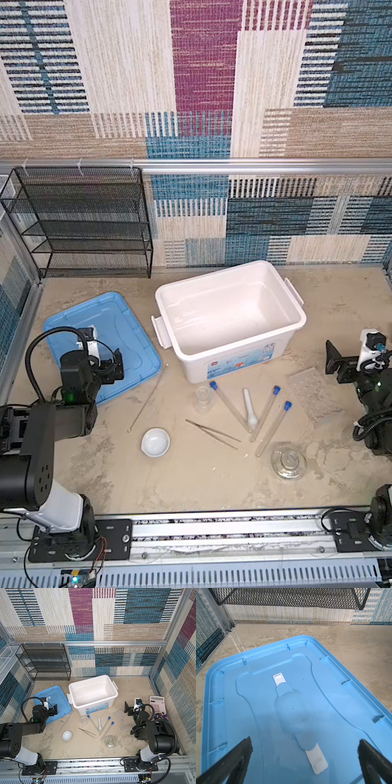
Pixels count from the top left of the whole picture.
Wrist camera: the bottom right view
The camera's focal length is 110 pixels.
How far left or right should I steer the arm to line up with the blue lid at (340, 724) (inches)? 2.2 in to the right
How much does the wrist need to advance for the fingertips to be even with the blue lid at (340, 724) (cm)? ~5.9 cm
